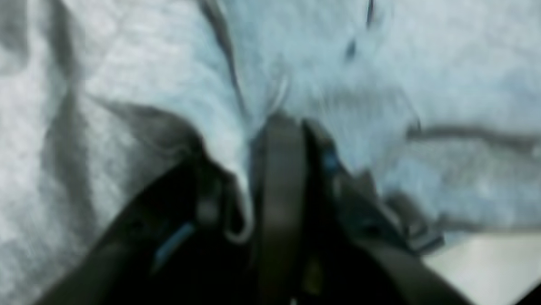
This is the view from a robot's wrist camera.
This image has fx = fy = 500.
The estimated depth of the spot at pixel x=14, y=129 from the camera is 164 mm.
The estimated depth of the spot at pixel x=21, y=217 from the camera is 164 mm.
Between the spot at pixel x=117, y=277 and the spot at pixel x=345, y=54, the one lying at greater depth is the spot at pixel x=345, y=54.
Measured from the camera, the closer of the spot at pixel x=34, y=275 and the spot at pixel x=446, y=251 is the spot at pixel x=34, y=275.
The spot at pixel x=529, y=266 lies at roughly 305 mm from the camera.
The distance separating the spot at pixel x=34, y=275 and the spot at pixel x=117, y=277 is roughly 110 mm.
